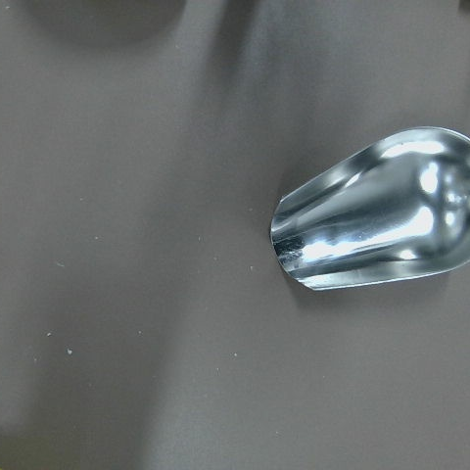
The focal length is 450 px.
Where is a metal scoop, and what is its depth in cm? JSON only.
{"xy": [387, 211], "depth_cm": 31.3}
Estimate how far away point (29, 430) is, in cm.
31.9
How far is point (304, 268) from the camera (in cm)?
32.2
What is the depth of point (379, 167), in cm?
31.1
